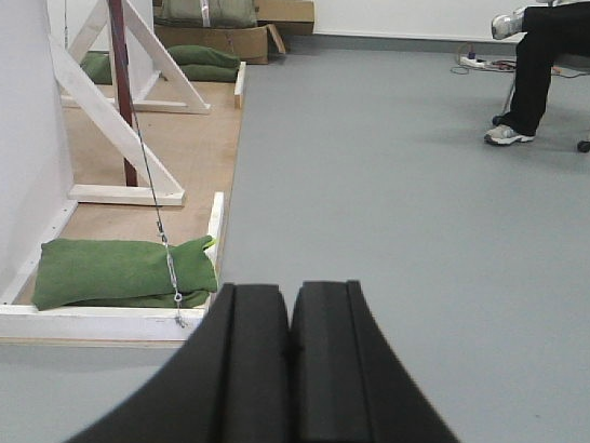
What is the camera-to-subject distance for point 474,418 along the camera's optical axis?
123.1 cm

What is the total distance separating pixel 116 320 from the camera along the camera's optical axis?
4.294 ft

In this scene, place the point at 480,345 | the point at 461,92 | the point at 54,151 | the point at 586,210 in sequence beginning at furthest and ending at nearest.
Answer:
the point at 461,92 → the point at 586,210 → the point at 54,151 → the point at 480,345

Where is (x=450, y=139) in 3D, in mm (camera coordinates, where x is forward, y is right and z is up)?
(2638, 765, 403)

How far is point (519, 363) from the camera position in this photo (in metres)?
1.383

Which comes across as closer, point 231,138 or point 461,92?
point 231,138

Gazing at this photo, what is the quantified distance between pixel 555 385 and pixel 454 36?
3.391 m

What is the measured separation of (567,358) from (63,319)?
1.253m

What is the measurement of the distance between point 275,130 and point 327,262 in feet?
3.632

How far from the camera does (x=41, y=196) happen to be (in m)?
1.639

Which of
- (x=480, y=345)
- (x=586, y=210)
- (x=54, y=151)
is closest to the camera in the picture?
(x=480, y=345)

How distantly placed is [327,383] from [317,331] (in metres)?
0.013

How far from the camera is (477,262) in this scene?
1.754 m

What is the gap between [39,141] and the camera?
62.89 inches

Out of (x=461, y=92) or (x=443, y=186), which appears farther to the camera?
(x=461, y=92)

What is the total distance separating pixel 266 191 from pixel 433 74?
6.928ft

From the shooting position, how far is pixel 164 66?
257.7cm

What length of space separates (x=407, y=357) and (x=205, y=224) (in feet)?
2.650

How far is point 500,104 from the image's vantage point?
10.399 ft

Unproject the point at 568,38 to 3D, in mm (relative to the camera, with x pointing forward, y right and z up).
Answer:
(2356, 1212, 812)

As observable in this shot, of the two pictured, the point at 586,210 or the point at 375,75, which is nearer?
the point at 586,210

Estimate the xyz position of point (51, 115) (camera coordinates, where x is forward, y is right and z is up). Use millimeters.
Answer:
(1676, -767, 336)

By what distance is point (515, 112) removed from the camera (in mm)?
2592
